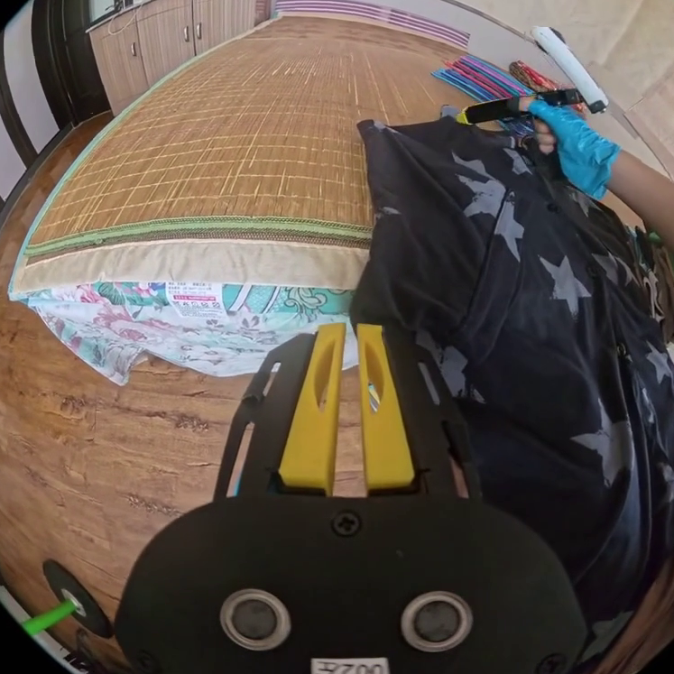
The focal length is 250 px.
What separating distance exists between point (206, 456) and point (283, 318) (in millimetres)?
832

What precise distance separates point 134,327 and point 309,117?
450mm

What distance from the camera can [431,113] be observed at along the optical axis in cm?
42.4

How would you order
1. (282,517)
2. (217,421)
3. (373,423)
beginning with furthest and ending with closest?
(217,421) > (373,423) > (282,517)

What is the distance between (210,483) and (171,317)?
812 millimetres

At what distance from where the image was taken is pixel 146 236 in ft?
0.784

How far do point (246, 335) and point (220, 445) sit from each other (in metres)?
0.705

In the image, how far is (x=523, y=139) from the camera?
375mm

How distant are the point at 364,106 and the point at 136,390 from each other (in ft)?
4.012

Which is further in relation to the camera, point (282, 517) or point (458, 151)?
point (458, 151)

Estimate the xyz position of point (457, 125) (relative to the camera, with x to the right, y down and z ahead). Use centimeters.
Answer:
(22.7, -40.8, 35.1)

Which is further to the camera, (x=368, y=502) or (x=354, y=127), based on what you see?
(x=354, y=127)

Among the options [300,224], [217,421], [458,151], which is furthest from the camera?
[217,421]

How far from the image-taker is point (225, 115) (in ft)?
1.103

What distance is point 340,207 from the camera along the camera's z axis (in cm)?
27.8

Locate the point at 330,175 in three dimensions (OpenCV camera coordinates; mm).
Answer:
(-11, -213, 295)

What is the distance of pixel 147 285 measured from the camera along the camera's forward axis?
242 mm

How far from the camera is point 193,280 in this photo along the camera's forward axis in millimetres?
246

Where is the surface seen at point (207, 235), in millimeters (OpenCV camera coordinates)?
(-145, -110, 247)

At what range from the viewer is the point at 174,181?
0.883 feet

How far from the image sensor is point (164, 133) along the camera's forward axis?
312 mm

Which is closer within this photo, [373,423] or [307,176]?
[373,423]

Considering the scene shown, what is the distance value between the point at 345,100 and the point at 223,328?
51.1 cm
